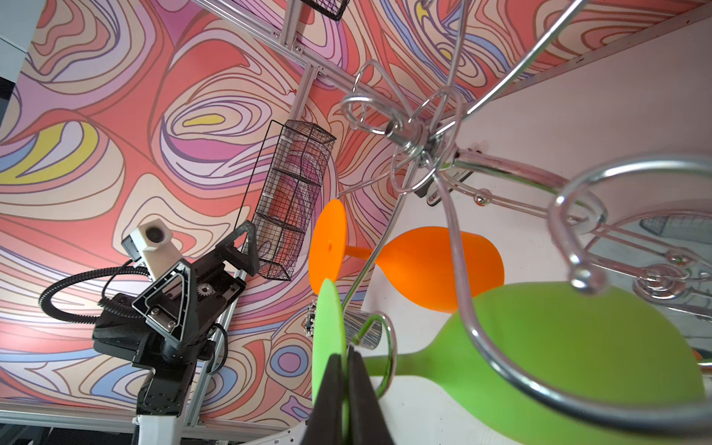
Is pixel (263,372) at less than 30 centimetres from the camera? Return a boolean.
False
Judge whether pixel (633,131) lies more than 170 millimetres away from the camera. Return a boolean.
True
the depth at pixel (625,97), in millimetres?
Approx. 363 millimetres.
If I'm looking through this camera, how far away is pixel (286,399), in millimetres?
Approx. 805 millimetres.
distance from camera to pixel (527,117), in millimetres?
Approx. 485 millimetres.
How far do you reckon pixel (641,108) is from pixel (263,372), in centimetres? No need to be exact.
Approx. 96 centimetres.
